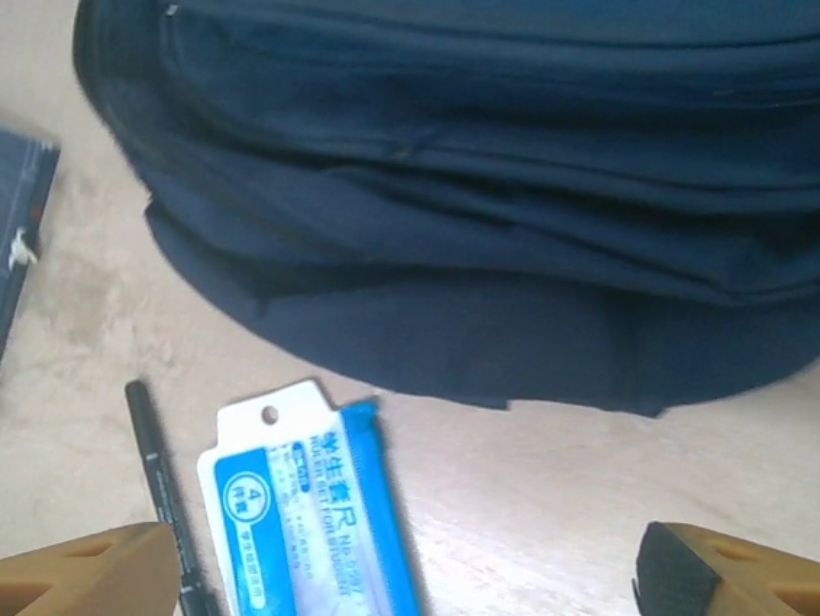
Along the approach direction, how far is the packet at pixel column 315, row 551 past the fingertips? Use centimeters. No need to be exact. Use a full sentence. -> In the gripper's forward direction, the gap from the tips to the packet at pixel column 315, row 551 measures 9 cm.
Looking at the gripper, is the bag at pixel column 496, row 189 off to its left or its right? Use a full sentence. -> In this image, the bag at pixel column 496, row 189 sits on the gripper's right.
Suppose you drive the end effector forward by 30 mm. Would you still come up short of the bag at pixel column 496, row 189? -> yes
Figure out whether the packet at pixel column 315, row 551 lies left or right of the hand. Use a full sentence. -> With respect to the fingers, the packet at pixel column 315, row 551 is located on the left.
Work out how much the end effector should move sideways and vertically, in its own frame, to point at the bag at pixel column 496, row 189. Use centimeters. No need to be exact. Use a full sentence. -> Aligning the claw with the bag at pixel column 496, row 189 in the gripper's own frame takes 2 cm right and 4 cm up.
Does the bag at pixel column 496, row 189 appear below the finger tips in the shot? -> No.
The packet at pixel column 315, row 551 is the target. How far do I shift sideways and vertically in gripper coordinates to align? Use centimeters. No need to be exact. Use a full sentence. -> The sideways and vertical offset from the gripper's axis to the packet at pixel column 315, row 551 is 4 cm left and 10 cm down.
